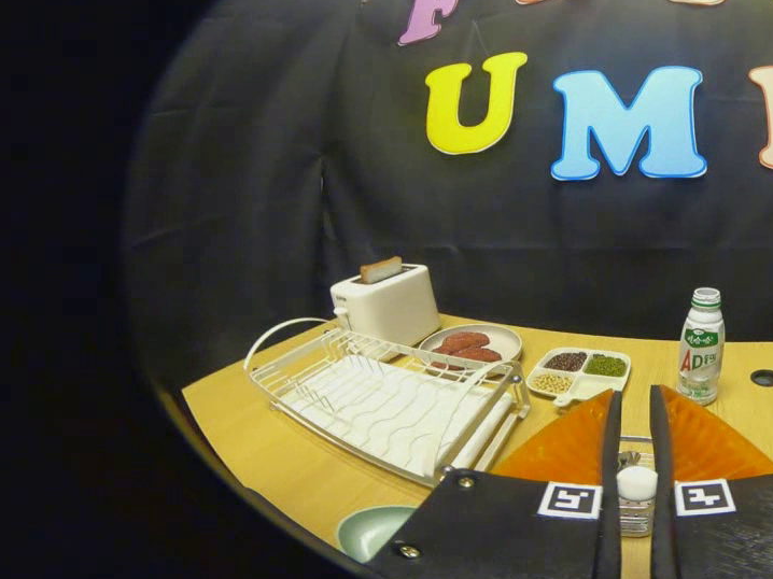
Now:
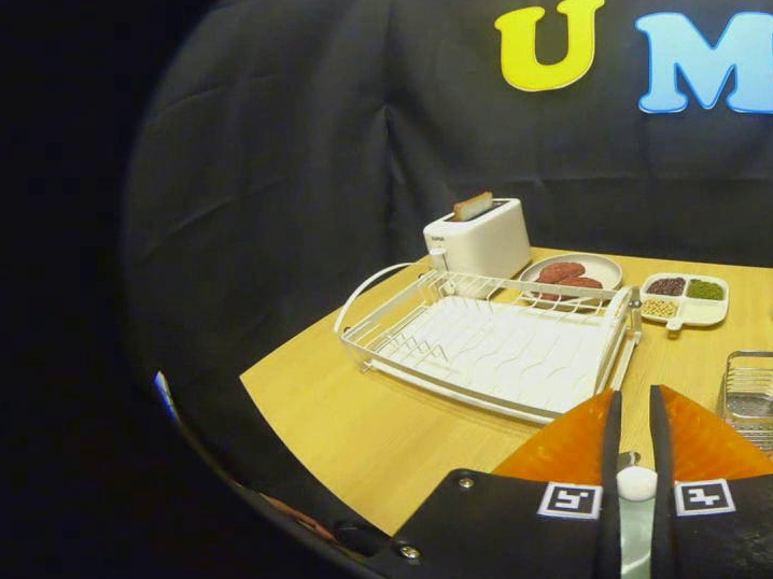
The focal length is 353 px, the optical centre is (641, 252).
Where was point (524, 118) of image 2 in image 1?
[444, 182]
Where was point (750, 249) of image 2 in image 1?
[662, 321]
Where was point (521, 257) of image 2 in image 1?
[428, 324]
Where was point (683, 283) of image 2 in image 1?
[584, 358]
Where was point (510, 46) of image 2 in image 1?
[436, 105]
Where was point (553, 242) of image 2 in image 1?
[466, 311]
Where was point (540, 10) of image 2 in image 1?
[468, 67]
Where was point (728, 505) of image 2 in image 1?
on the gripper
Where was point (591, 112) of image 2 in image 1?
[507, 177]
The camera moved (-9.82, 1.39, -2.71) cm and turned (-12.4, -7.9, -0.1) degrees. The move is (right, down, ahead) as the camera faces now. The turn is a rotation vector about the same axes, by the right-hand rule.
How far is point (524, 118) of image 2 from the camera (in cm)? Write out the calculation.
Match in image 1: (444, 182)
Lens distortion: too large to triangulate
Depth by eye ≈ 81.5 cm
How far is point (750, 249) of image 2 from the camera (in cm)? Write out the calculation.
Match in image 1: (662, 321)
Lens distortion: too large to triangulate
Depth by eye ≈ 84.1 cm
